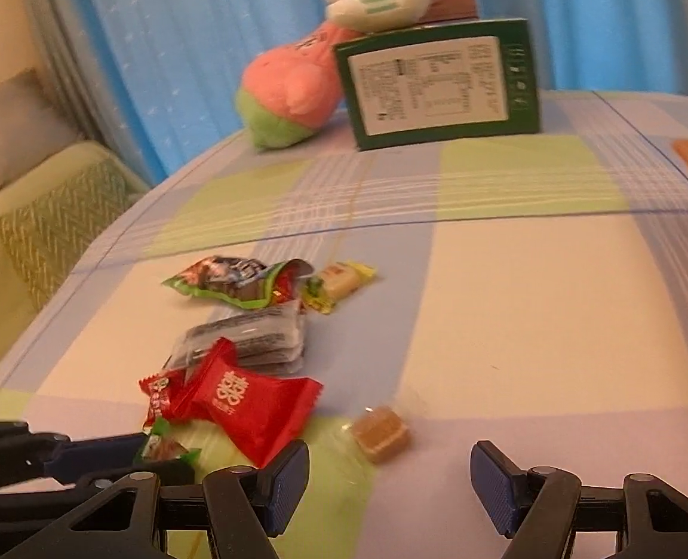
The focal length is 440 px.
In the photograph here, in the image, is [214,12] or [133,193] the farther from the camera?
[133,193]

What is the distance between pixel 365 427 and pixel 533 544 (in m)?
0.124

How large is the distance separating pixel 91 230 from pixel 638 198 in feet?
4.025

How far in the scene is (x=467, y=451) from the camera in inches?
6.55

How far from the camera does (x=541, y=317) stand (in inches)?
8.46

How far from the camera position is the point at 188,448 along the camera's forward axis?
206mm

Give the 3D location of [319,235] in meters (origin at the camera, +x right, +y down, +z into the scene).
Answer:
(-0.019, -0.034, 0.344)

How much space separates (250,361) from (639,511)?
199mm

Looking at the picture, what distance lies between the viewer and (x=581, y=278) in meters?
0.231

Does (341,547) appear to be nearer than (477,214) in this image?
Yes

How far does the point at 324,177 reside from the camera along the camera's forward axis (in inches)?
17.43

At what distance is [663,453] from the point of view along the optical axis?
0.440 feet

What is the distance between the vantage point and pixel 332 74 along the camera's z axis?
53.3 centimetres

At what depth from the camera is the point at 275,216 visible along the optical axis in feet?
1.292

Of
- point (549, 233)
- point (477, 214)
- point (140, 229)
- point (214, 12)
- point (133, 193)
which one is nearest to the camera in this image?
point (549, 233)

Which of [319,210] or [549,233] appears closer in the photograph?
[549,233]

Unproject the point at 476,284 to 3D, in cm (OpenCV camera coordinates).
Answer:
(7.6, 0.2, 25.1)

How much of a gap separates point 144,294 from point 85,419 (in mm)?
133

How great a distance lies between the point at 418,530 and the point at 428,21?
551 millimetres

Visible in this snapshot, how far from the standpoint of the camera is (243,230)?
0.393 m

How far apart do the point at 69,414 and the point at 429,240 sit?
0.912ft

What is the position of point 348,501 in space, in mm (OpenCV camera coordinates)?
(0, 87, 162)

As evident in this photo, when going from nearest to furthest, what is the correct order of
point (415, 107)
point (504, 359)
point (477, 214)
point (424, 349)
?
point (504, 359) < point (424, 349) < point (477, 214) < point (415, 107)
